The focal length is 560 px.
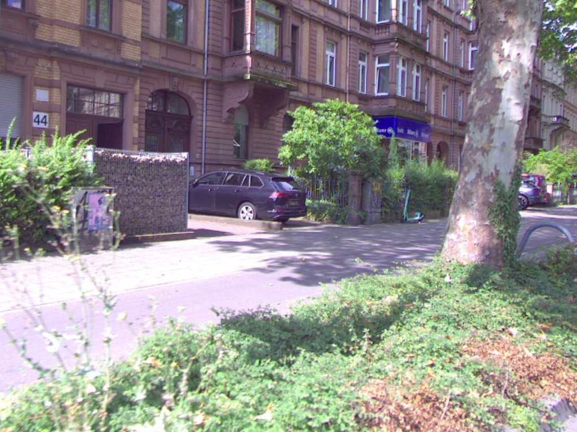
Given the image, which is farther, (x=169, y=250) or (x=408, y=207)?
(x=408, y=207)

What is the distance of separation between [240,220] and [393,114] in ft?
56.9

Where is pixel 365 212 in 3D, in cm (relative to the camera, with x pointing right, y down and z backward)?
(218, -12, -1713)

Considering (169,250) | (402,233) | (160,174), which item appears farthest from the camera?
(402,233)

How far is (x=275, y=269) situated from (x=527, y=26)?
4.30 metres

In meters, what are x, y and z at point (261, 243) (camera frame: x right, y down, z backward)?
(-0.56, 0.53, -11.33)

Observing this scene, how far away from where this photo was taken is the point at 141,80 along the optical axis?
17373mm

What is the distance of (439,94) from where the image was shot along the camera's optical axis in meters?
39.4

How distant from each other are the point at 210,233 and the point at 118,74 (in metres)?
6.81

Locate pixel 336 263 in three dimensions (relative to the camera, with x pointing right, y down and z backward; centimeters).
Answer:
(74, 72, -929)

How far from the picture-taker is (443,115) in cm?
4009

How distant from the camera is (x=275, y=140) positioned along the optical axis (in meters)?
23.5

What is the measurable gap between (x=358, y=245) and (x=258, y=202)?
3.83 meters

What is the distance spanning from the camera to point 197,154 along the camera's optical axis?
19862 mm

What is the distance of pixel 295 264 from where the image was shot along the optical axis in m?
8.89

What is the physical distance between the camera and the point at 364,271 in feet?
28.4

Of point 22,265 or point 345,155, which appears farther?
point 345,155

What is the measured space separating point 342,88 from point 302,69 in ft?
11.7

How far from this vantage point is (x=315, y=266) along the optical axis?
8.82m

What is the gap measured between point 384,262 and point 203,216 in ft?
24.3

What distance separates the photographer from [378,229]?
15669mm

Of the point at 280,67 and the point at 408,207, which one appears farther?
the point at 280,67

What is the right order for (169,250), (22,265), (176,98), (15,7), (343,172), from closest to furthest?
(15,7), (22,265), (169,250), (343,172), (176,98)
